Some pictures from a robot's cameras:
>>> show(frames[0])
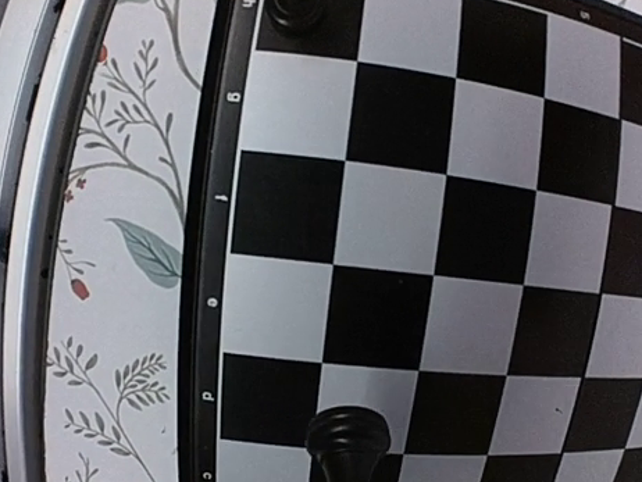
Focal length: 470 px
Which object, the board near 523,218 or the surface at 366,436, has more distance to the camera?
board near 523,218
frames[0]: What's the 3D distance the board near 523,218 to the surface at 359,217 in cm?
5.4
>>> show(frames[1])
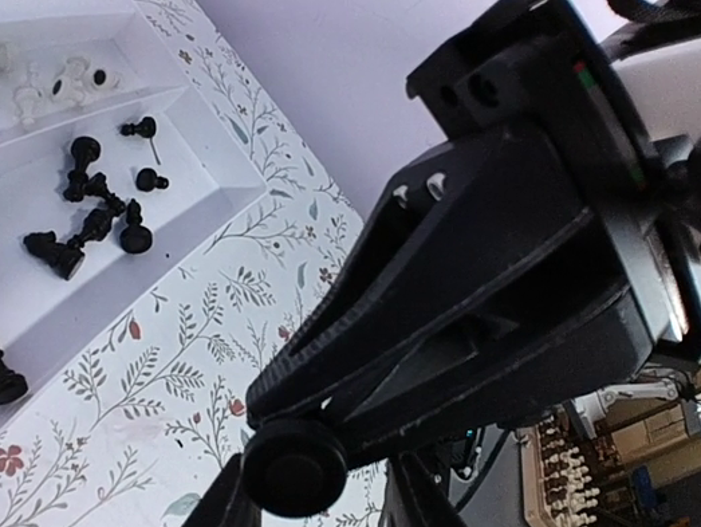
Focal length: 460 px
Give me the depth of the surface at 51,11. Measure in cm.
25.1
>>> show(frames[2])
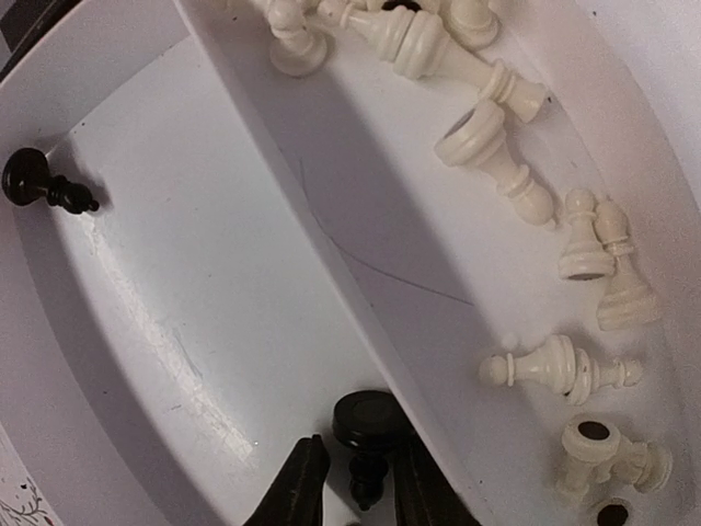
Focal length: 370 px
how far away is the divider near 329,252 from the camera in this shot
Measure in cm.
9.0
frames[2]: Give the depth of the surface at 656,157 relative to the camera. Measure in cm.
8.9
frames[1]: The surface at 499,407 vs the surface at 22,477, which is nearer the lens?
surface at 499,407
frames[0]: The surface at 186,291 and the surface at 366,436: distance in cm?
7.4
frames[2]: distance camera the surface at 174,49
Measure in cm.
9.6
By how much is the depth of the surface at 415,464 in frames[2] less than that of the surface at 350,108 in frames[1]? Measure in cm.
45.8
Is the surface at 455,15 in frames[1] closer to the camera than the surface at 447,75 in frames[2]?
no
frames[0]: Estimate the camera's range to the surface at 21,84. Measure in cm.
15.2
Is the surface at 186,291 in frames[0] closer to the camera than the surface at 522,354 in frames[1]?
no
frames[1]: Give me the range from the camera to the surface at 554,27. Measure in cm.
8.0
